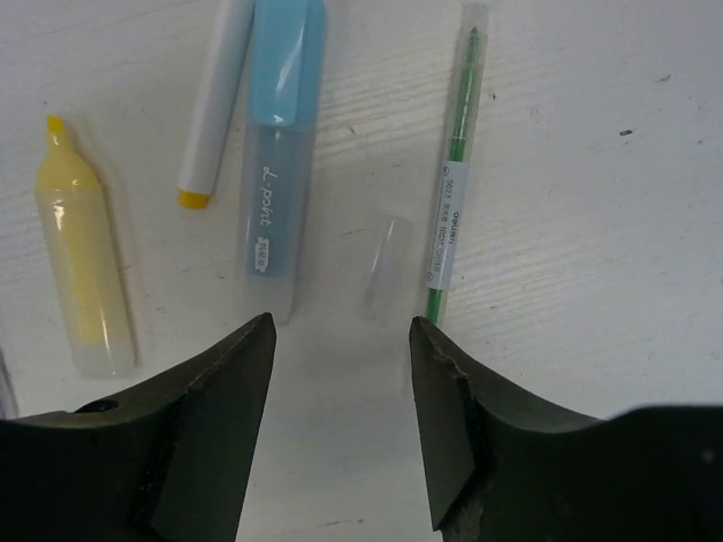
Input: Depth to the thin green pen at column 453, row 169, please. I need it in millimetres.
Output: Around 170 mm
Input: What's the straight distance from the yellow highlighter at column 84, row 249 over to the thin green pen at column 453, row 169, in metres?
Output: Around 0.143 m
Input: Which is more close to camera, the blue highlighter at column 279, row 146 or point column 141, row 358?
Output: The blue highlighter at column 279, row 146
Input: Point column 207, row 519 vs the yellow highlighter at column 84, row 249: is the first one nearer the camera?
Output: Yes
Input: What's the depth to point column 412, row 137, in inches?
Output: Around 6.7 in
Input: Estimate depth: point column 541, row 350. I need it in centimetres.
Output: Around 18.9 cm
